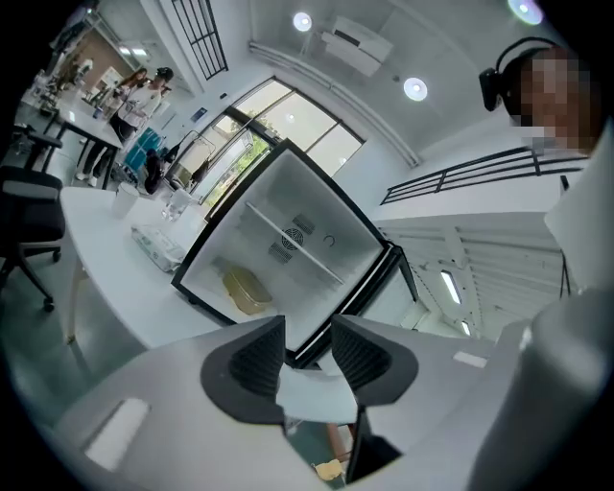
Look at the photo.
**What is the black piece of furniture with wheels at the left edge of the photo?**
An office chair

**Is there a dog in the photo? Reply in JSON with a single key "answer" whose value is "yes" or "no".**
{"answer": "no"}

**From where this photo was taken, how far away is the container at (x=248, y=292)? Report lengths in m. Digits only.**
0.38

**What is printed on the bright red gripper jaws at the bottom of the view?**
The gripper jaws are black, not bright red, and no printing is visible on them.

